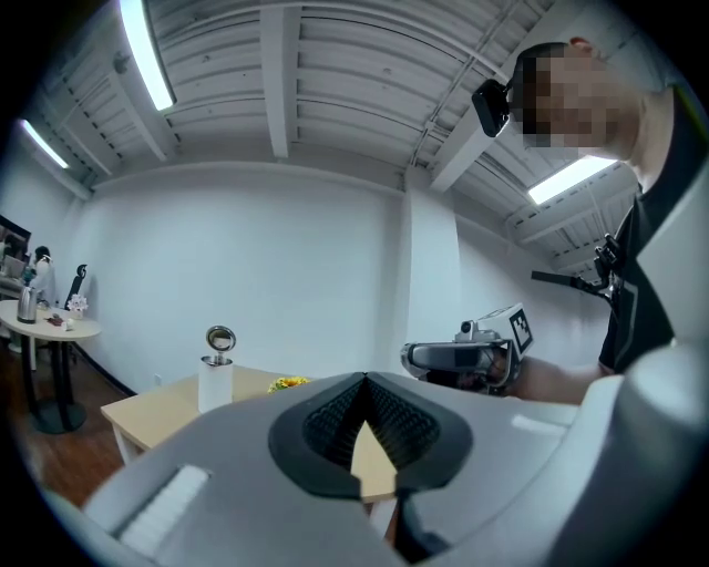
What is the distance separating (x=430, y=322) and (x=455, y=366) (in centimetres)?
109.2

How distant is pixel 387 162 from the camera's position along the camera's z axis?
5.128 ft

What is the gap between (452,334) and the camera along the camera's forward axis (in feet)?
3.93

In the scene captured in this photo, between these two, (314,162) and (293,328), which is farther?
(314,162)

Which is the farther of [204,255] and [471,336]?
[204,255]

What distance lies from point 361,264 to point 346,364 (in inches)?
32.76

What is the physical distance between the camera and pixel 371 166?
1531 mm

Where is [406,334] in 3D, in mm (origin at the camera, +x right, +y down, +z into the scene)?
(352, 356, 1138)

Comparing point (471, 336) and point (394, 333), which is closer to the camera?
point (471, 336)

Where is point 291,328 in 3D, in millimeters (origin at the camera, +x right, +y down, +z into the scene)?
(-491, 329, 1202)

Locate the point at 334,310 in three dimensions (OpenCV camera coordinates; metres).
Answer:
(-0.177, 0.200, 1.291)

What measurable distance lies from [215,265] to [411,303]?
161.6 centimetres

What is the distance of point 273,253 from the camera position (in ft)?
4.18

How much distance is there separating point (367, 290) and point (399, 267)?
0.36m

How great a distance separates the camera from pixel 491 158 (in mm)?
1194

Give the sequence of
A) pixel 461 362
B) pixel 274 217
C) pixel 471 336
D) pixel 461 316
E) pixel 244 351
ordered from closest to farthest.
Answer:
pixel 461 362 < pixel 471 336 < pixel 244 351 < pixel 274 217 < pixel 461 316

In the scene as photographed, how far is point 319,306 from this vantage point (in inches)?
50.19

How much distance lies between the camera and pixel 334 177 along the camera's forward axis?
1.46 m

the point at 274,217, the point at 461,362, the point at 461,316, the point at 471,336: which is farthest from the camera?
the point at 461,316

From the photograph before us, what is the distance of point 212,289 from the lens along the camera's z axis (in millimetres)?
1120

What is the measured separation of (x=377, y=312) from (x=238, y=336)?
1119 mm

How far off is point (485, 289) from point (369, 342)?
1524 mm

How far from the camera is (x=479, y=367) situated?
6.87 inches
